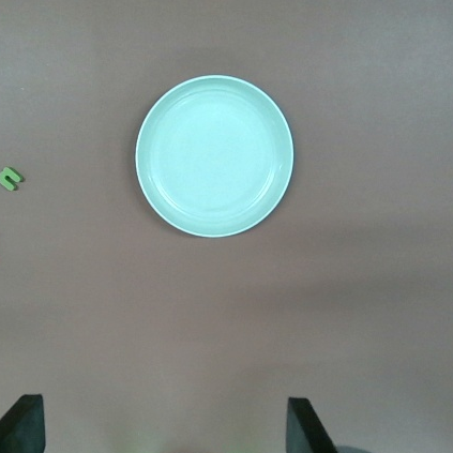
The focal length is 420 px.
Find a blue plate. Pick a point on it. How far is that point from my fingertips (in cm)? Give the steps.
Where the fingertips would meet: pixel (169, 407), depth ≈ 16.4 cm
Blue plate: pixel (213, 142), depth ≈ 53.1 cm
Ahead = object depth - fingertip depth = 53.1 - 16.4 = 36.7 cm
Right of the fingertips ≈ 3.3 cm
Down from the fingertips ≈ -20.5 cm
Straight-line distance = sqrt(ahead^2 + right^2 + down^2) = sqrt(36.7^2 + 3.3^2 + (-20.5)^2) = 42.2 cm
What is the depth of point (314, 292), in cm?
60.3
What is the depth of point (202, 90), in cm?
50.8
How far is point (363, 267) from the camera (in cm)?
59.4
